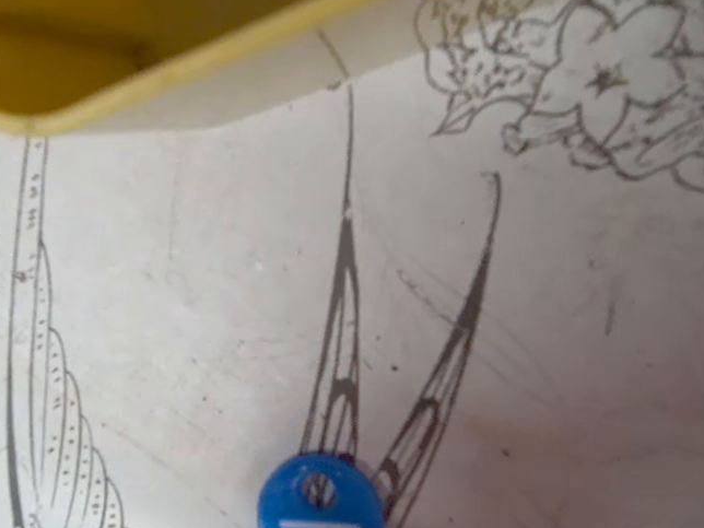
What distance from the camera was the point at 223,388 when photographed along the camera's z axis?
13.0 centimetres

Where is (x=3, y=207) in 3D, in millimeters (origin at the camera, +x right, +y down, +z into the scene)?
(-66, -10, 130)

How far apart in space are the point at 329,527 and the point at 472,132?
0.063m

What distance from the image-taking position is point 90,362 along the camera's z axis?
132mm

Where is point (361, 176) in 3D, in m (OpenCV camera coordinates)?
(0.000, -0.013, 0.123)

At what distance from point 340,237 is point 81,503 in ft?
0.231

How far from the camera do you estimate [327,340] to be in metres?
0.126

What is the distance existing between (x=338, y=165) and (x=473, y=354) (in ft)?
0.117

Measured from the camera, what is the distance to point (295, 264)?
12.5 cm

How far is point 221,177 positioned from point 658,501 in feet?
0.274

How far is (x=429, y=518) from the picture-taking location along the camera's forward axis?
12.8cm

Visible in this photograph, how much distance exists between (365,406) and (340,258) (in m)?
0.024

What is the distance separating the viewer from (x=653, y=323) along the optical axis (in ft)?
0.396

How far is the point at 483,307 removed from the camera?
4.84 inches

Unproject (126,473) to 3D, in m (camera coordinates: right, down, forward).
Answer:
(-0.043, 0.037, 0.134)

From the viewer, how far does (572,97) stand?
11.8 centimetres

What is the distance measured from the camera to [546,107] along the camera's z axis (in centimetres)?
11.9

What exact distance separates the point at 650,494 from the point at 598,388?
17 millimetres
